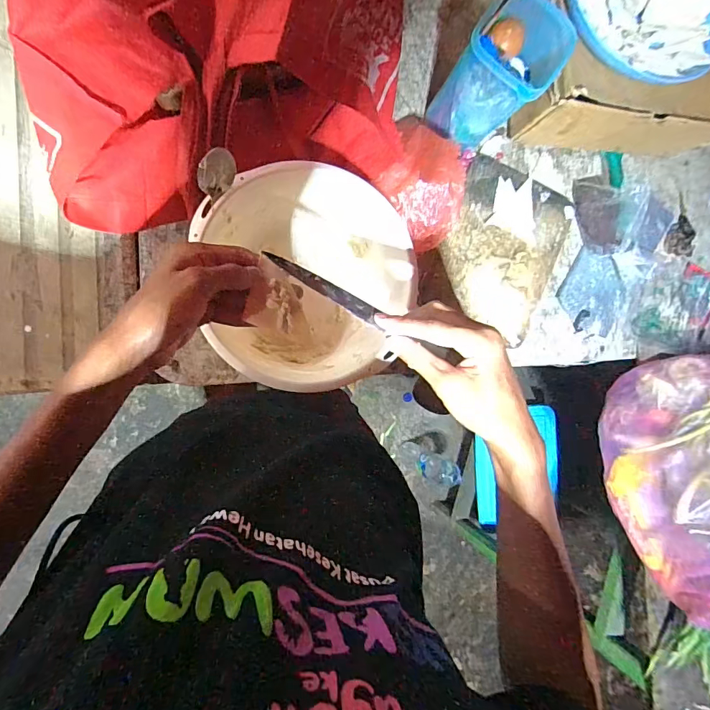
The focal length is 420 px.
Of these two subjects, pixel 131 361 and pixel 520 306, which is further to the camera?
pixel 520 306

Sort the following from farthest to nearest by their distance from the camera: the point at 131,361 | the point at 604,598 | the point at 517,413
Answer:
the point at 604,598
the point at 517,413
the point at 131,361

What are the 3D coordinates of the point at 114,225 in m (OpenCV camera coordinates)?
(-0.263, -0.140, 0.433)

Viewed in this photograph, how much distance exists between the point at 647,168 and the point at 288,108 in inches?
22.17

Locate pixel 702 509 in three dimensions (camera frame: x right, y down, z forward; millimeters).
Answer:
(435, 196, 594)

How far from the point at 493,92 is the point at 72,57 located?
1.481ft

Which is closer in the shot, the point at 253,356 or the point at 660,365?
the point at 253,356

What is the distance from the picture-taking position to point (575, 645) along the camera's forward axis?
0.349 meters

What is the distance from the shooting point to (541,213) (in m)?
0.626

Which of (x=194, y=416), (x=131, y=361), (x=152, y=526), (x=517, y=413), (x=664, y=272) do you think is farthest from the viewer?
(x=664, y=272)

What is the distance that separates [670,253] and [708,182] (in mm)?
126

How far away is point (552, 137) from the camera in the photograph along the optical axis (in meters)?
0.589

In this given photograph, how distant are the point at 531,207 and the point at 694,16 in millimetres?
275

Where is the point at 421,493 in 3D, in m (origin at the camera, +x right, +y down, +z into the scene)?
(0.222, 0.490, 1.545)

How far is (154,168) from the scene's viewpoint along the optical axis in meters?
0.422

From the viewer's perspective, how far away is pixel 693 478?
0.616m

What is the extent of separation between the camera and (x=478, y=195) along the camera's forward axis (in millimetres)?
598

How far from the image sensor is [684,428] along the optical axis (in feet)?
2.070

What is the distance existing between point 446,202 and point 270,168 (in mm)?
209

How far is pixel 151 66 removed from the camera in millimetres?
410

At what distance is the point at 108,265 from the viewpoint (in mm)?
491

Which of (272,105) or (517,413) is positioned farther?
(272,105)

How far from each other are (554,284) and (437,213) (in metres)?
0.238
